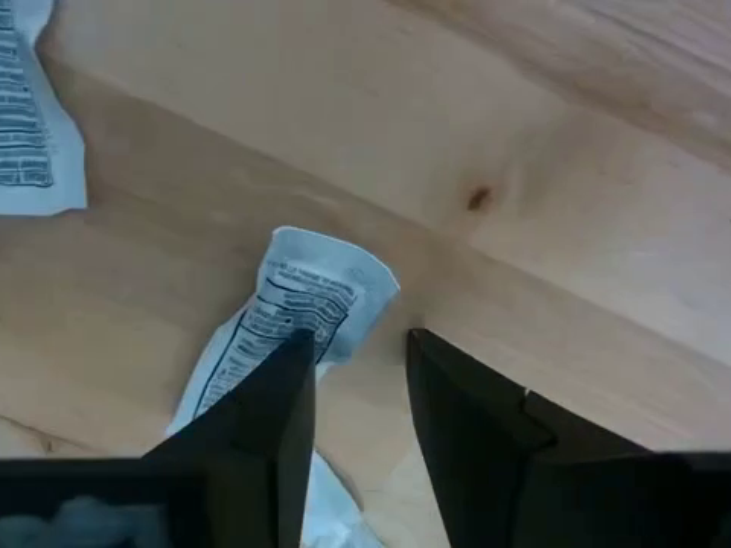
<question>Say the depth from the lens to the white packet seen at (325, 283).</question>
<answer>Approximately 3.9 inches</answer>
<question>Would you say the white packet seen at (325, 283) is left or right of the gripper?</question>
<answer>Left</answer>
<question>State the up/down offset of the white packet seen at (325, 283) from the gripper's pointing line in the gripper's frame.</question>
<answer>Up by 0.7 inches</answer>
